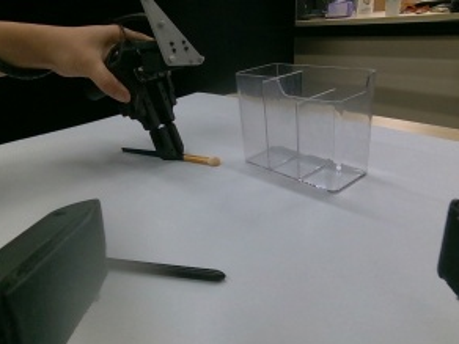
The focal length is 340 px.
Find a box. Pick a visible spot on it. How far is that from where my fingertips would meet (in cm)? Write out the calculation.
Where the fingertips would meet: at (267, 207), depth: about 11.2 cm
Box: at (305, 102), depth: about 29.5 cm
Ahead = object depth - fingertip depth = 29.5 - 11.2 = 18.3 cm
Right of the fingertips: about 4.8 cm
Down from the fingertips: about -8.0 cm
Straight-line distance = sqrt(ahead^2 + right^2 + down^2) = sqrt(18.3^2 + 4.8^2 + (-8.0)^2) = 20.5 cm
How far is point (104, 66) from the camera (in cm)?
37.1
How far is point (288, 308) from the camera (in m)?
0.201
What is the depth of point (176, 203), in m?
0.326
